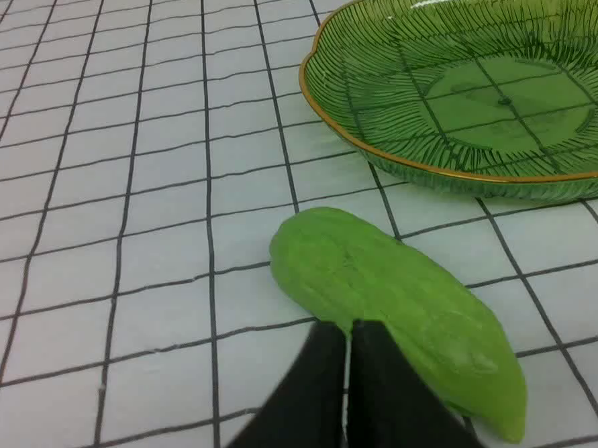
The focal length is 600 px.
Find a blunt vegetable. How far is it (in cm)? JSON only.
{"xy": [350, 273], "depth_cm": 24.6}
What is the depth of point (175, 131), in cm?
39.9
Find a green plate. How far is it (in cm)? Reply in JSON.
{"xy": [523, 82], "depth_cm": 39.5}
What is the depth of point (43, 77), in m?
0.475
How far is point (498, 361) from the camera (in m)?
0.214
